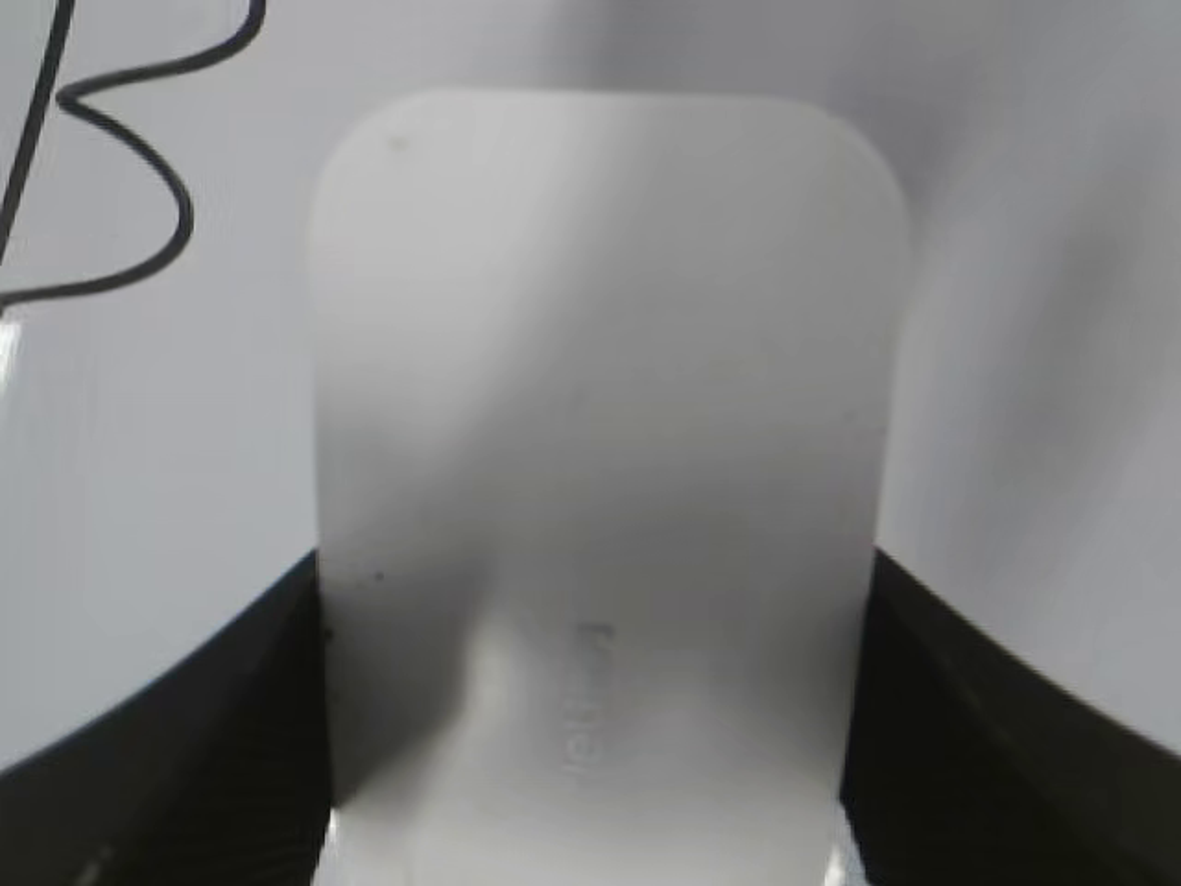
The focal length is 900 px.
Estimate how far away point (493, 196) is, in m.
0.092
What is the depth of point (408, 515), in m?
0.097
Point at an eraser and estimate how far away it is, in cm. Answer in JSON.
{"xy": [600, 480], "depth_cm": 9.6}
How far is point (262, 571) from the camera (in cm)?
23.0
